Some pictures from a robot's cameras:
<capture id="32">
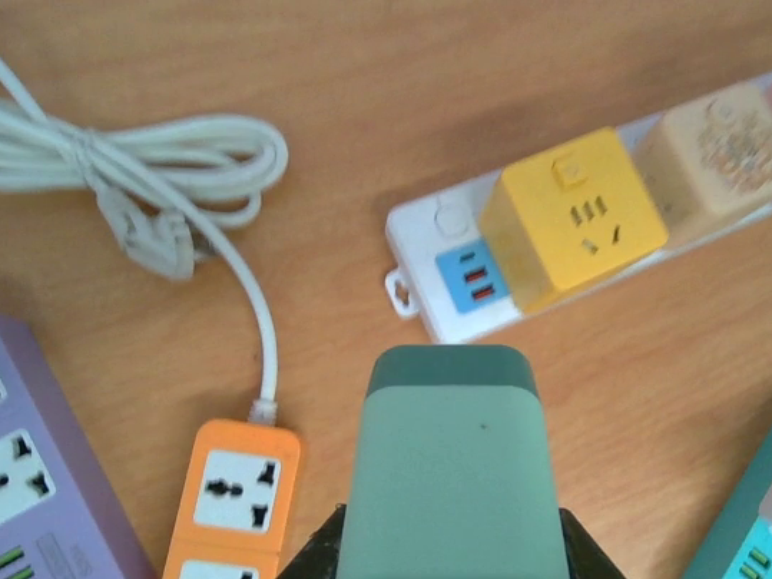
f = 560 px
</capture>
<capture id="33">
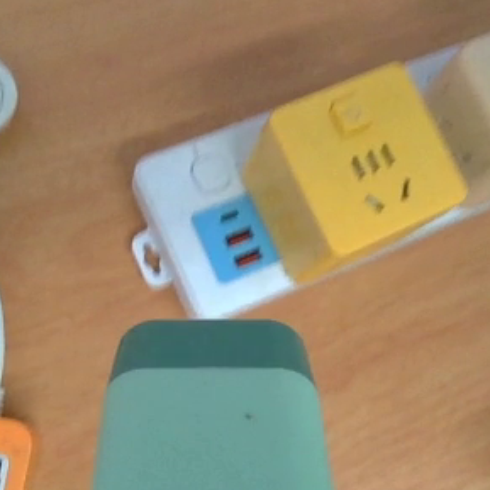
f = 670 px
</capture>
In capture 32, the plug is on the right.
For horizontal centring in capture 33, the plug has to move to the left.
